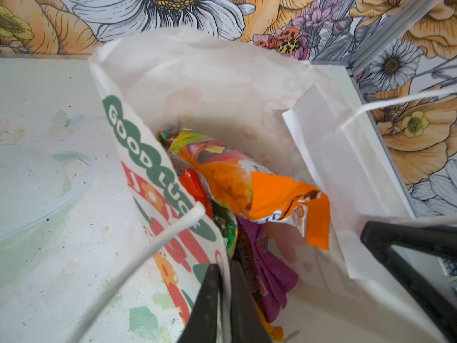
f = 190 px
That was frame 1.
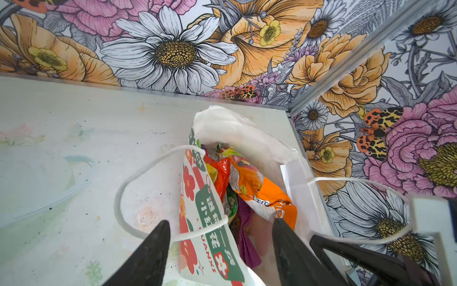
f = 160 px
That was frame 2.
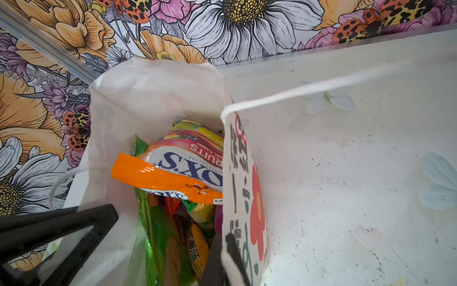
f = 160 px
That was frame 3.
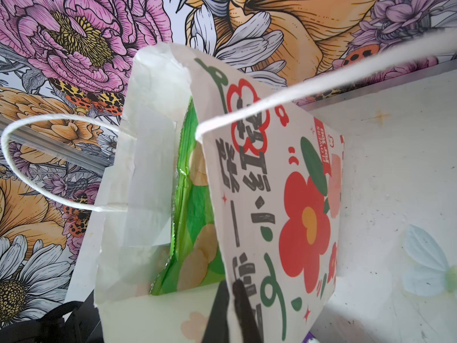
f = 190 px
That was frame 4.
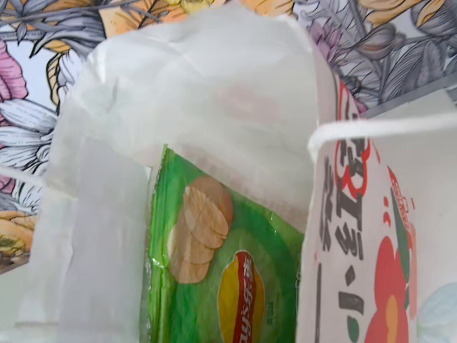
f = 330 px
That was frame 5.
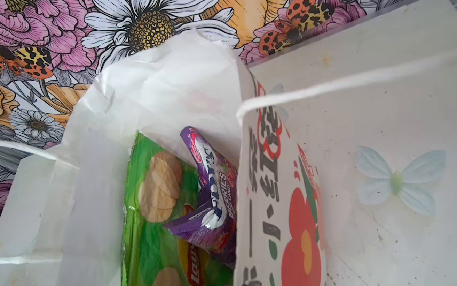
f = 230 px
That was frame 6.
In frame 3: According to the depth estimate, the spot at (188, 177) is 4.9 inches from the camera.
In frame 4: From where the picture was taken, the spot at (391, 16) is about 11.2 inches away.
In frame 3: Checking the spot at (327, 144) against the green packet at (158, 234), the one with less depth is the green packet at (158, 234).
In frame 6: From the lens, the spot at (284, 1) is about 17.3 inches away.
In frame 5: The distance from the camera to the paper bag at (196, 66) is 7.5 inches.
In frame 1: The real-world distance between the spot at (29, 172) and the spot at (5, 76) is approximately 6.9 inches.
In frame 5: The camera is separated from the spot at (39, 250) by 7.1 inches.
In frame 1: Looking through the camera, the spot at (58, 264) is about 10.6 inches away.
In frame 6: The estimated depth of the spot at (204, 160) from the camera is 7.6 inches.
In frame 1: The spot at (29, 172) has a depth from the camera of 11.4 inches.
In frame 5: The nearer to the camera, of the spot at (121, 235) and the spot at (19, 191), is the spot at (121, 235).
